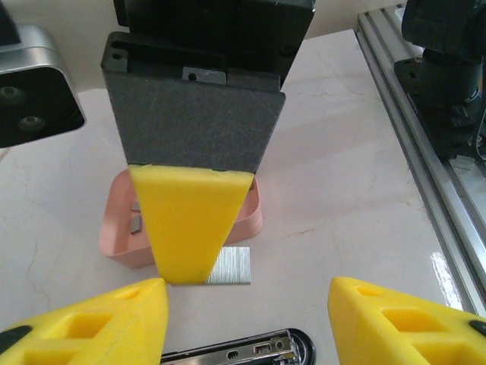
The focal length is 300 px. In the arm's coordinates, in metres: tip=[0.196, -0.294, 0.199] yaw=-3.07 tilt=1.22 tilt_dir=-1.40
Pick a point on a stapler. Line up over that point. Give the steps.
Stapler: pixel (243, 351)
Going straight down, the gripper lands: below the image
Gap right in the image: about -0.048 m
Gap up in the image: about 0.021 m
Image right, in the arm's axes = (cos(yaw), sin(yaw)) = (cos(-3.07), sin(-3.07)) = (-0.997, -0.072)
Image up, in the arm's axes = (-sin(yaw), cos(yaw)) = (0.072, -0.997)
Move = gap right * image right + gap up * image up = -0.048 * (-0.997, -0.072) + 0.021 * (0.072, -0.997) = (0.049, -0.017) m
Target = tip + move = (0.196, -0.294) + (0.049, -0.017) = (0.245, -0.311) m
Distance to move = sqrt(0.049^2 + (-0.017)^2) = 0.052 m
Lined up already (within 0.02 m)? 0.052 >= 0.02, so no
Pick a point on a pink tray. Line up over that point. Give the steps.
Pink tray: pixel (254, 217)
Going straight down, the gripper lands: below the image
Gap right in the image: about -0.032 m
Gap up in the image: about 0.138 m
Image right, in the arm's axes = (cos(yaw), sin(yaw)) = (cos(-3.07), sin(-3.07)) = (-0.997, -0.072)
Image up, in the arm's axes = (-sin(yaw), cos(yaw)) = (0.072, -0.997)
Move = gap right * image right + gap up * image up = -0.032 * (-0.997, -0.072) + 0.138 * (0.072, -0.997) = (0.042, -0.135) m
Target = tip + move = (0.196, -0.294) + (0.042, -0.135) = (0.238, -0.429) m
Distance to move = sqrt(0.042^2 + (-0.135)^2) = 0.141 m
Lined up already (within 0.02 m)? 0.141 >= 0.02, so no
